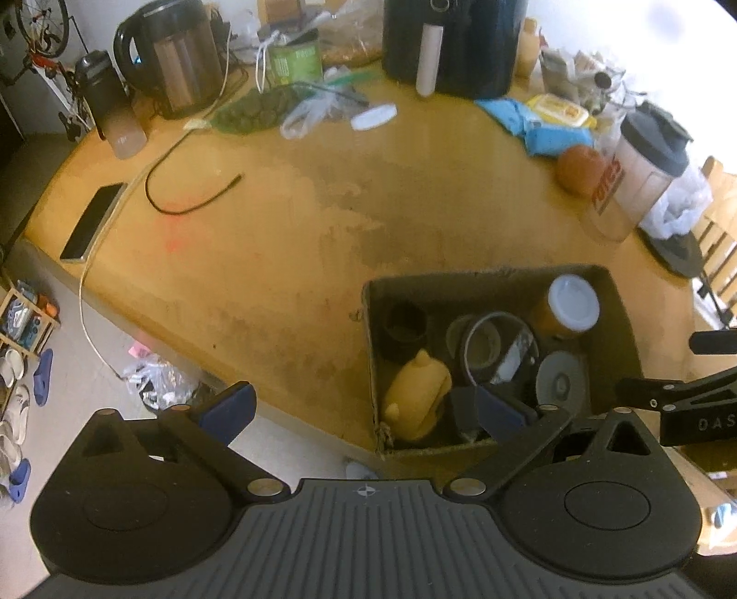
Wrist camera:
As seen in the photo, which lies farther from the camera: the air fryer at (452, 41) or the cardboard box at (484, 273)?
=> I think the air fryer.
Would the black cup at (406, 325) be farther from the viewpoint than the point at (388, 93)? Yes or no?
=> no
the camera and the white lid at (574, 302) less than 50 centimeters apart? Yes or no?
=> yes
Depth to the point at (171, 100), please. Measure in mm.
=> Around 506 millimeters.
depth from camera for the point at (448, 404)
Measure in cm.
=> It's roughly 23.9 centimeters from the lens.
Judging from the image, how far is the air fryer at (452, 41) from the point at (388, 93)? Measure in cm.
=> My estimate is 15.5 centimeters.
